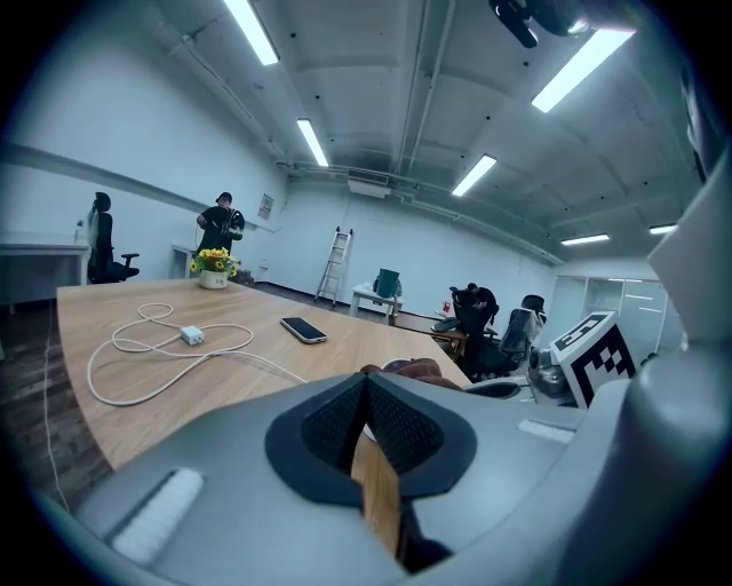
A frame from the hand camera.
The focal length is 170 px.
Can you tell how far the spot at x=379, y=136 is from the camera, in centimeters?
Roughly 255.7 centimeters.
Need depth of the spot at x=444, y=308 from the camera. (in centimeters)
Roughly 199.9 centimeters.
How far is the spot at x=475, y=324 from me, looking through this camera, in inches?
Roughly 50.7 inches.
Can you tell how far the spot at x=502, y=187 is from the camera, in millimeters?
Roughly 2948 millimeters.
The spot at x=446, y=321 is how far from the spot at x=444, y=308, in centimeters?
Roughly 62.4 centimeters.
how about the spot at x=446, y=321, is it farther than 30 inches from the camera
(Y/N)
Y.
